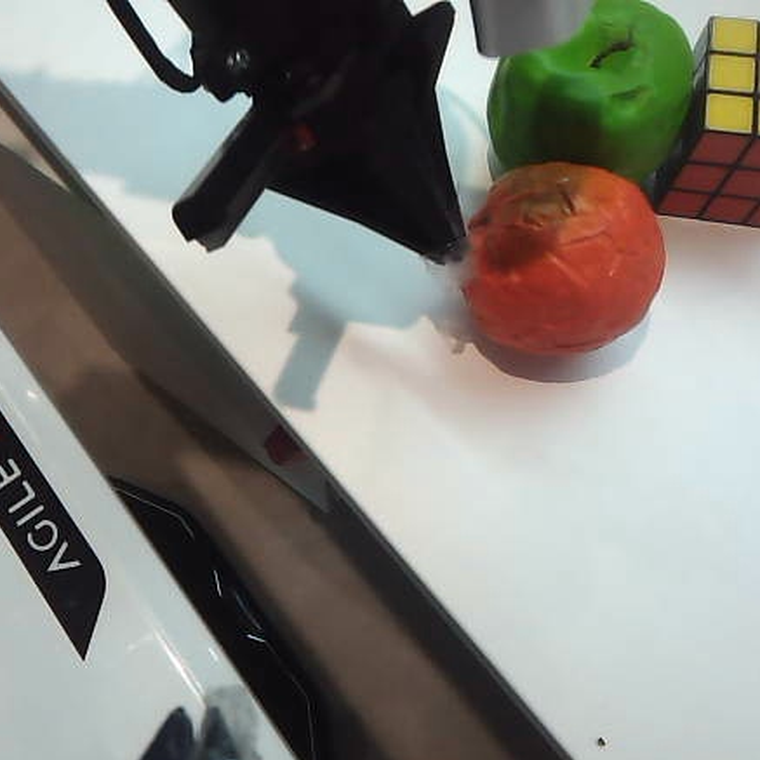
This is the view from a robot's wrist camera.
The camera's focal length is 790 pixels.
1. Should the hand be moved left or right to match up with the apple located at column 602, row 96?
right
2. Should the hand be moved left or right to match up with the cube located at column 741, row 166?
right
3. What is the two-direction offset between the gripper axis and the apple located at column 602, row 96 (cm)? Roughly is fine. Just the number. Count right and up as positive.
(13, 3)
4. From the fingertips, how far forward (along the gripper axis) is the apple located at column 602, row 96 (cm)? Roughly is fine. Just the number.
26
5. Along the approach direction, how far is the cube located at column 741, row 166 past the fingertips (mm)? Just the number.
264
